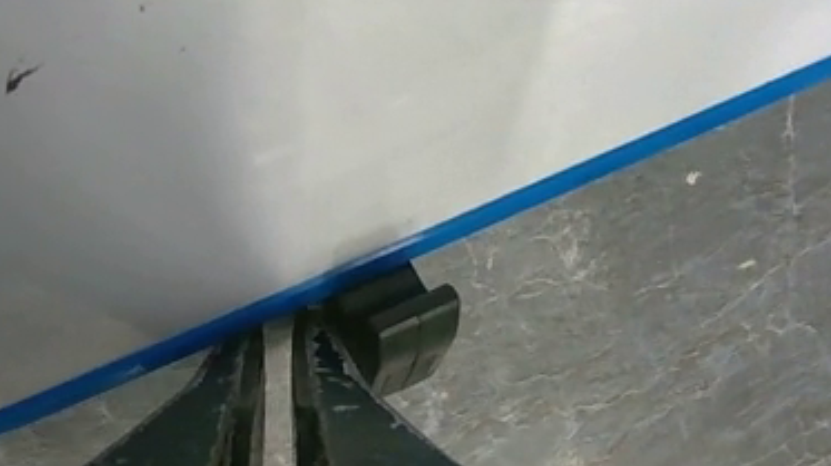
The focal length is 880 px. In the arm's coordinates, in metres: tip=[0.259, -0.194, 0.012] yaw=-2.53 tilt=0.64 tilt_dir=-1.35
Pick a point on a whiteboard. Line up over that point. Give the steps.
Whiteboard: at (23, 32)
Where the gripper would land: (273, 337)
Error right in the picture ~ -0.037 m
Error up in the picture ~ 0.054 m
Picture right, in the arm's axes = (cos(yaw), sin(yaw)) = (cos(-2.53), sin(-2.53)) = (-0.819, -0.574)
Picture up, in the arm's axes = (-sin(yaw), cos(yaw)) = (0.574, -0.819)
Move = error right * picture right + error up * picture up = -0.037 * (-0.819, -0.574) + 0.054 * (0.574, -0.819) = (0.061, -0.023) m
Target = tip + move = (0.259, -0.194) + (0.061, -0.023) = (0.320, -0.217) m
Distance to move = sqrt(0.061**2 + (-0.023)**2) = 0.065 m
Lined up before the move (within 0.02 m)? 0.065 >= 0.02, so no
